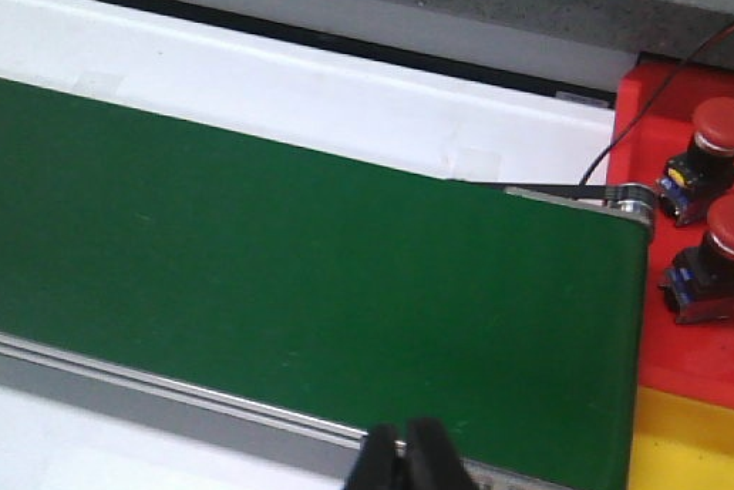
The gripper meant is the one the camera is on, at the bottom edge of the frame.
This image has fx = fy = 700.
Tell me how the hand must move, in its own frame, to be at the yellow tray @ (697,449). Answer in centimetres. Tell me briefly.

You'd move 15.1 centimetres right, 13.6 centimetres down and 21.6 centimetres forward.

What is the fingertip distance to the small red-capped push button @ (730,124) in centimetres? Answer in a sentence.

From the end effector fingertips to the small red-capped push button @ (730,124) it is 35.6 centimetres.

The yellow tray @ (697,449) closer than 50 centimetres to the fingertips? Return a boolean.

true

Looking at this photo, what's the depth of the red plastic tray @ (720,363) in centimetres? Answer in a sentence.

The z-distance from the camera to the red plastic tray @ (720,363) is 39.4 centimetres.

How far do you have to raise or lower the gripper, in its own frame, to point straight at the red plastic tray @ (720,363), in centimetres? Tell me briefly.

It's 10.8 centimetres down.

